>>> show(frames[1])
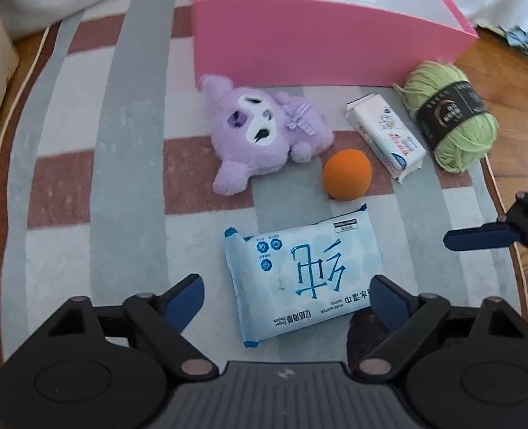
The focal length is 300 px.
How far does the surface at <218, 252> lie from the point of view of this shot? The surface at <218, 252> is at a depth of 0.228 m.
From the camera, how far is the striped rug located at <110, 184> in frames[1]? From where the picture was taken, the striped rug located at <110, 184> in frames[1] is about 0.230 m away.
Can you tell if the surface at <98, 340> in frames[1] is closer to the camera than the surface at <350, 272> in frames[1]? Yes.
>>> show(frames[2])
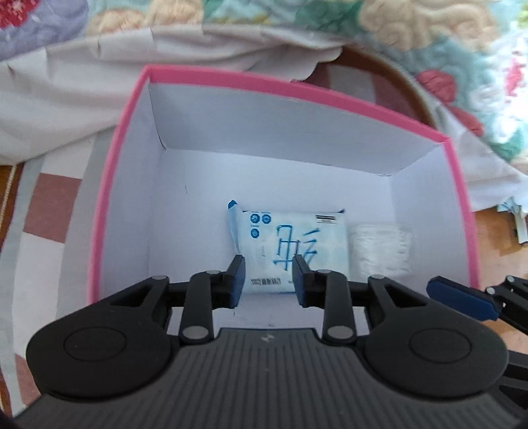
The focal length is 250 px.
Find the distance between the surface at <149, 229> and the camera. The surface at <149, 229> appears at a camera distance of 0.201 m.
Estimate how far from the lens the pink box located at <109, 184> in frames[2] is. The camera sees the pink box located at <109, 184> in frames[2] at a depth of 0.108 m.
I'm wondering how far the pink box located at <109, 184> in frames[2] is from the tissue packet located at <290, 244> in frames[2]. Taking depth into account, the tissue packet located at <290, 244> in frames[2] and the pink box located at <109, 184> in frames[2] are 0.151 m apart.
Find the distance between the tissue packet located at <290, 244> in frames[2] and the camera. The distance between the camera and the tissue packet located at <290, 244> in frames[2] comes out to 0.211 m.
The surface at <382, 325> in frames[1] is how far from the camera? The image puts the surface at <382, 325> in frames[1] at a depth of 0.228 m.
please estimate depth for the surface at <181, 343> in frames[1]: The surface at <181, 343> in frames[1] lies at roughly 0.071 m from the camera.
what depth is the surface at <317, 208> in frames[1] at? The camera is separated from the surface at <317, 208> in frames[1] by 0.252 m.
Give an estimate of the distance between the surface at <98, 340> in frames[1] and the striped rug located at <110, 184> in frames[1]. Taking depth into account, the surface at <98, 340> in frames[1] and the striped rug located at <110, 184> in frames[1] are 0.193 m apart.
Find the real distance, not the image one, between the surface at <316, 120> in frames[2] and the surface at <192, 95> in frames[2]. Between the surface at <316, 120> in frames[2] and the surface at <192, 95> in frames[2], the distance is 0.101 m.
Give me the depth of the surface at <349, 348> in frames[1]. The camera depth at the surface at <349, 348> in frames[1] is 0.218 m.
